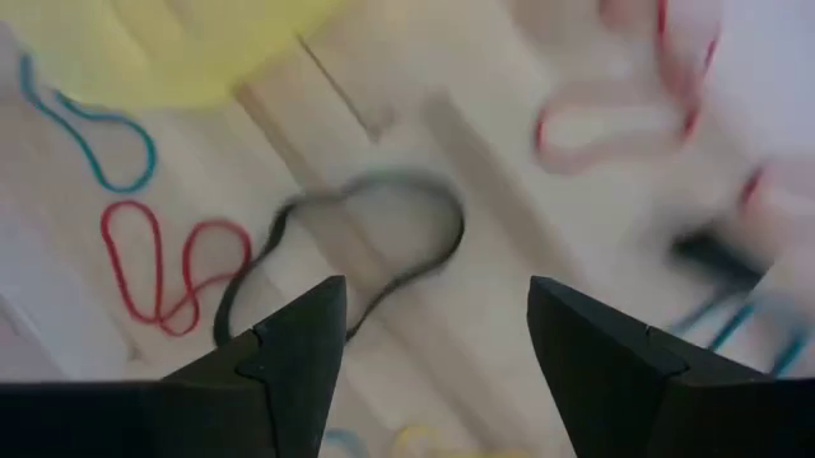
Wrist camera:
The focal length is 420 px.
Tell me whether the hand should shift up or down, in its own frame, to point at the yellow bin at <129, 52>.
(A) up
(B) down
A
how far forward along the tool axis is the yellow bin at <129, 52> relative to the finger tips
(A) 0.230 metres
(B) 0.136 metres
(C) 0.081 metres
B
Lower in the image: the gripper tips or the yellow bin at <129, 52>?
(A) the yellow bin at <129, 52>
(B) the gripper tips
B
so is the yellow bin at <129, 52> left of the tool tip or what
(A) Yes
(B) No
A
